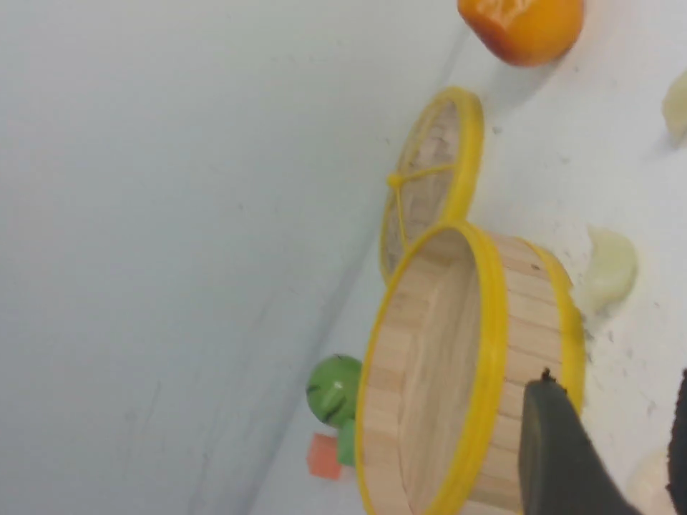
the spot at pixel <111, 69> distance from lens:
72.6 cm
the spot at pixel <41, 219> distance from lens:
78.4 cm
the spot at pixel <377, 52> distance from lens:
75.9 cm
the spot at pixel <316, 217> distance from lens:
85.4 cm
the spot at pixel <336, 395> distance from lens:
68.3 cm
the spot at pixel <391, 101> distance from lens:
79.2 cm
